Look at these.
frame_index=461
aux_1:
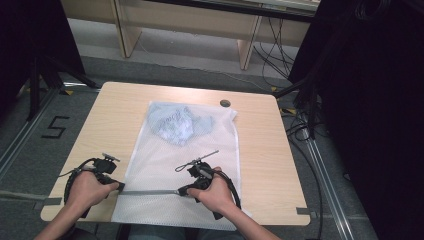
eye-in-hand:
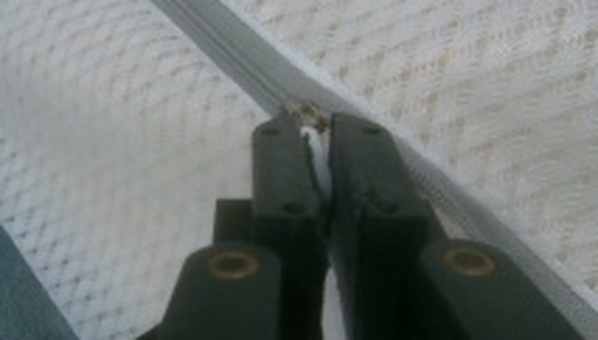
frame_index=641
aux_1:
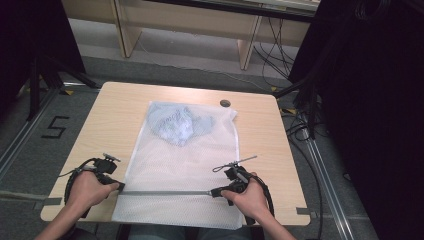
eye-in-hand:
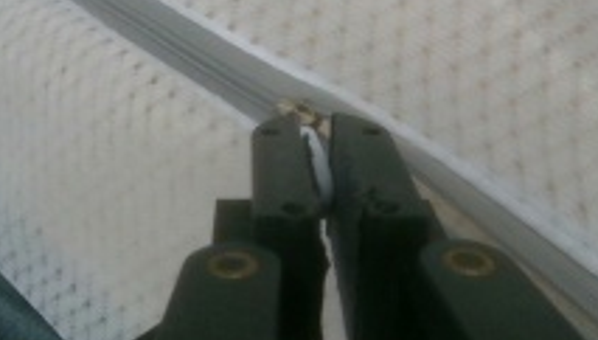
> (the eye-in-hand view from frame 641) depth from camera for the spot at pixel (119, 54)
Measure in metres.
The depth is 0.182 m.
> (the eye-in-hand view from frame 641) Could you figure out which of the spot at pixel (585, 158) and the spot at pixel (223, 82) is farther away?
Probably the spot at pixel (223, 82).
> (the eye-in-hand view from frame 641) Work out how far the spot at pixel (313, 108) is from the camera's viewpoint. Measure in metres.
The camera is 0.165 m from the spot at pixel (313, 108).
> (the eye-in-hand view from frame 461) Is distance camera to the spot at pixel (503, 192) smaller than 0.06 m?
No
